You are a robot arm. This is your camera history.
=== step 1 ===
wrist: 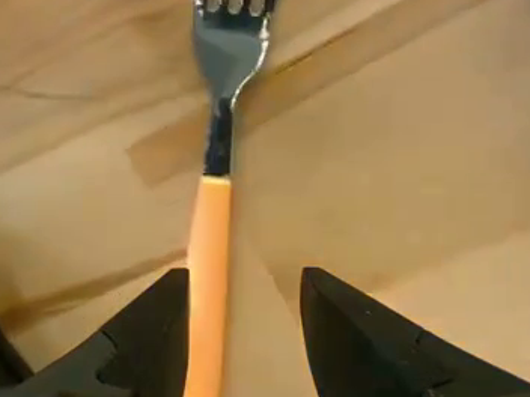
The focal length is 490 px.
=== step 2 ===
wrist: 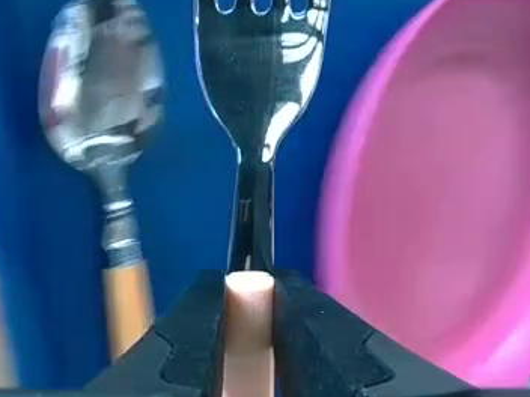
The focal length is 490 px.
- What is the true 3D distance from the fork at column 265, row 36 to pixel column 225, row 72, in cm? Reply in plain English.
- distance from the fork at column 265, row 36 to pixel column 225, row 72 is roughly 1.1 cm
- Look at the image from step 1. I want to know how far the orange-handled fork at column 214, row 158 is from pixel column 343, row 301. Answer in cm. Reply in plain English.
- Going straight from the orange-handled fork at column 214, row 158 to pixel column 343, row 301 covers 8.4 cm.
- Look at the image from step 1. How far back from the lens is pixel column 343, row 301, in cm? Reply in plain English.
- Judging by eye, pixel column 343, row 301 is 8.9 cm from the camera.
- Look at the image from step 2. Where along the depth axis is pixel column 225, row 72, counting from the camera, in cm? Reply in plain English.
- Measured from the camera, pixel column 225, row 72 is 9.8 cm away.
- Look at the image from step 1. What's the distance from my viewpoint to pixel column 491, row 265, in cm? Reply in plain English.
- Judging by eye, pixel column 491, row 265 is 18.6 cm from the camera.
